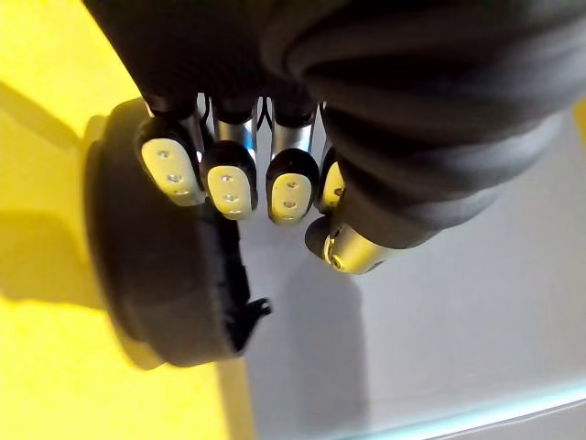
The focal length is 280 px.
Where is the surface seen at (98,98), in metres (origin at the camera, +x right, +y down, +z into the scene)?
(-0.132, -0.085, 0.181)

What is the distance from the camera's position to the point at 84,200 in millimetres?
157

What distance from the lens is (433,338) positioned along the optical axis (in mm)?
712

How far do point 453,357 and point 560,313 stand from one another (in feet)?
1.036

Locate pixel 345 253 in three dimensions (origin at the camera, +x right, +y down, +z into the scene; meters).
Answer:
(0.016, 0.009, 0.100)

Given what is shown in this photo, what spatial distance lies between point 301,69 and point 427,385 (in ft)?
2.727

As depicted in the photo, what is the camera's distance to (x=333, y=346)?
2.298 feet

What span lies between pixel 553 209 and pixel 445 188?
0.964 meters

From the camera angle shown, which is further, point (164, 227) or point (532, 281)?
point (532, 281)

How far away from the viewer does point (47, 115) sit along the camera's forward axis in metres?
0.150

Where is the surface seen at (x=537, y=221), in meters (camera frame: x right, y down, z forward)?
(0.644, -0.022, 0.755)

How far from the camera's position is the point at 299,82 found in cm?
6.7

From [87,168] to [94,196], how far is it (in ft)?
0.060

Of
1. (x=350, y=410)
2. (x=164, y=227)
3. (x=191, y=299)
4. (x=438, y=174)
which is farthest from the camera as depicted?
(x=350, y=410)

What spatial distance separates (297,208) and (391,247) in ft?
0.137

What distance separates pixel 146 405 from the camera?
122mm

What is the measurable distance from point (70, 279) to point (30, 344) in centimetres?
3.3

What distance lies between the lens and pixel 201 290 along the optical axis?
116 millimetres

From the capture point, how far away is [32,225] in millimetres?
132

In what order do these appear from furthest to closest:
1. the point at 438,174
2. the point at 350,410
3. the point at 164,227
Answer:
the point at 350,410 → the point at 164,227 → the point at 438,174

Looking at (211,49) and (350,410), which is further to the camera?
(350,410)

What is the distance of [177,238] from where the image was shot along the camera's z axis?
6.11 inches

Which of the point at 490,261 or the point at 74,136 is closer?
the point at 74,136
